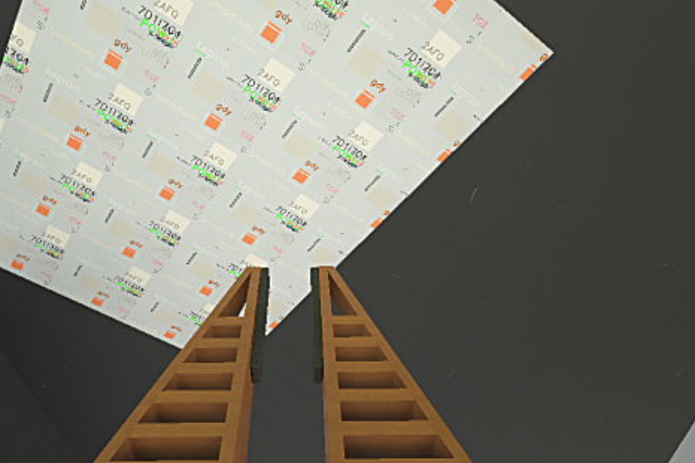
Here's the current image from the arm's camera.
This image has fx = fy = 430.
Euclidean distance to the sheet of paper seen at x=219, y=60 from fingertips - 123 mm.
